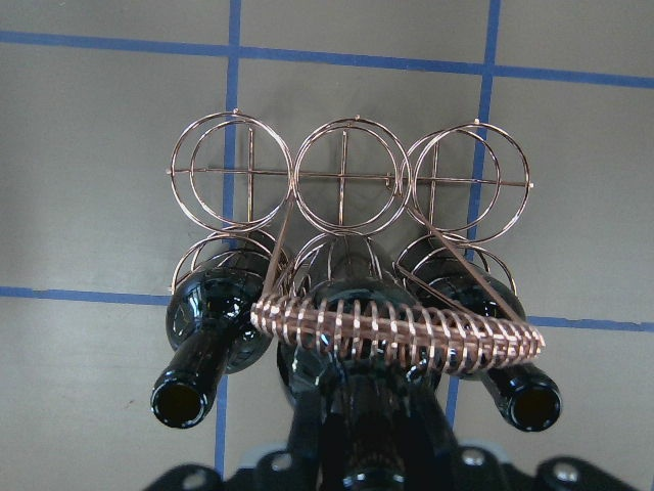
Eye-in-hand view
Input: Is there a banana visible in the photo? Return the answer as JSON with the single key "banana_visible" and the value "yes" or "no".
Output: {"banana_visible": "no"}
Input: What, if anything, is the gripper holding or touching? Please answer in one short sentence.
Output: The gripper appears to be at the neck of the middle dark bottle, although it is unclear whether it is gripping it.
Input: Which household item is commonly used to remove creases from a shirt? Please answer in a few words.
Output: A clothes iron
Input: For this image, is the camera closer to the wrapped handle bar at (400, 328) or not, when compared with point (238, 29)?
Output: Yes.
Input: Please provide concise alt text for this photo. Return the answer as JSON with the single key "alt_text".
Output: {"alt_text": "Overhead view of a copper-coloured wire rack holding dark bottles on a grey tiled surface with blue lines"}
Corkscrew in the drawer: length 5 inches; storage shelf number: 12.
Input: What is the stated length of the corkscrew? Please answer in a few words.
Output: 5 inches
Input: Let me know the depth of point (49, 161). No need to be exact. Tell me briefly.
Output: It's about 44 centimeters away.
